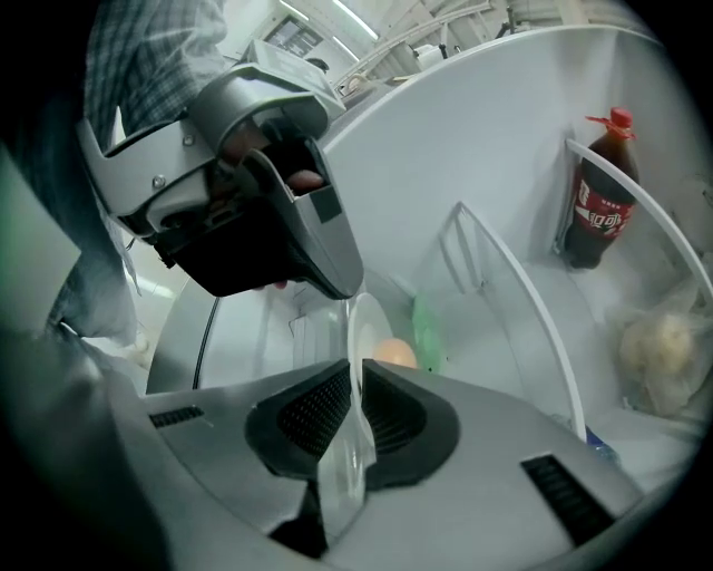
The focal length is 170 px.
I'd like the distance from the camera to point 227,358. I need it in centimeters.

17.6

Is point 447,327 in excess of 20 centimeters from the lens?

Yes

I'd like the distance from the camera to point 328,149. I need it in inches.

5.4

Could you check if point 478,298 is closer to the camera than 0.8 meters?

Yes

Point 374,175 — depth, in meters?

0.161

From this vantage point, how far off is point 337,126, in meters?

0.135

